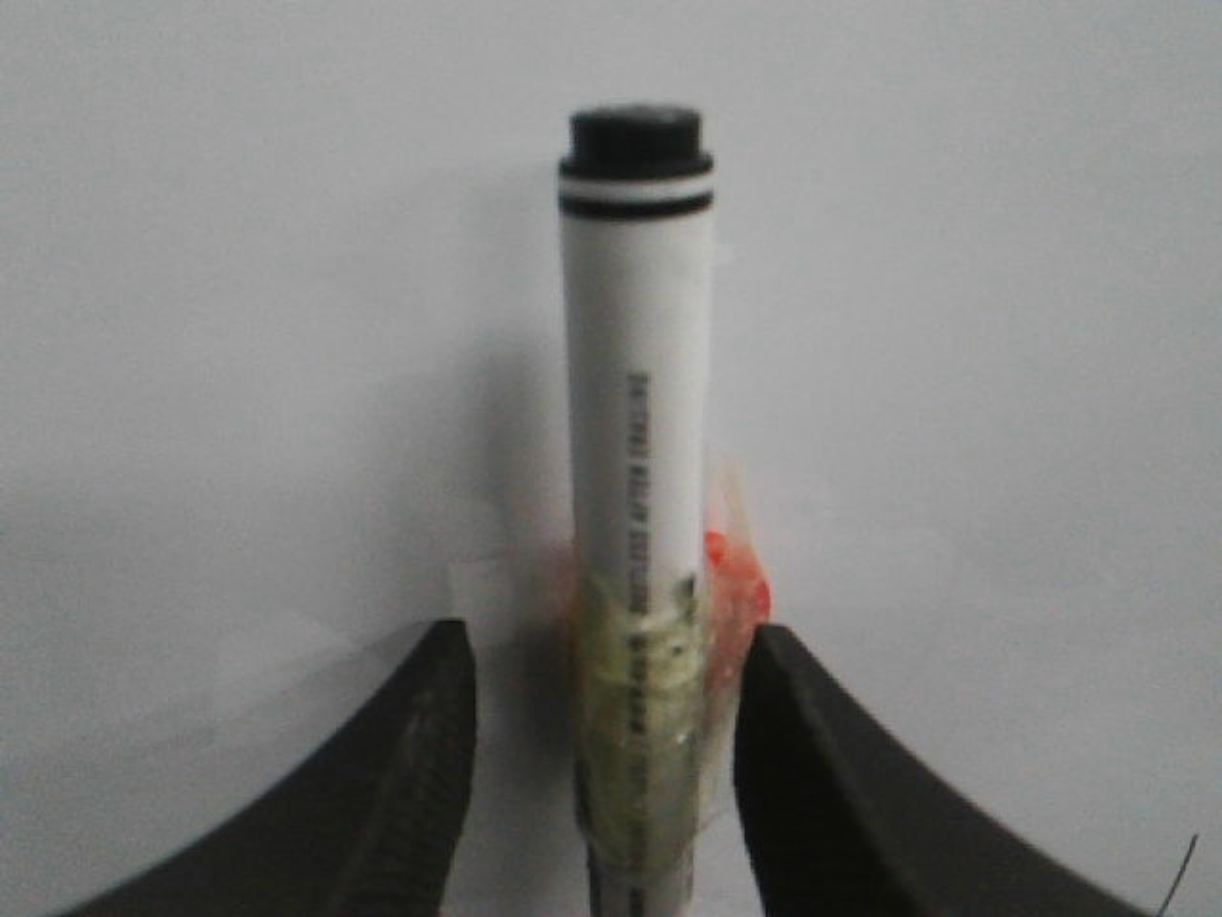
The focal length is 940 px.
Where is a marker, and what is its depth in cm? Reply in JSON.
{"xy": [638, 170], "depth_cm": 9.0}
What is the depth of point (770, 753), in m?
0.098
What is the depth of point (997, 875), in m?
0.067
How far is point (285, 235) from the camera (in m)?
0.103
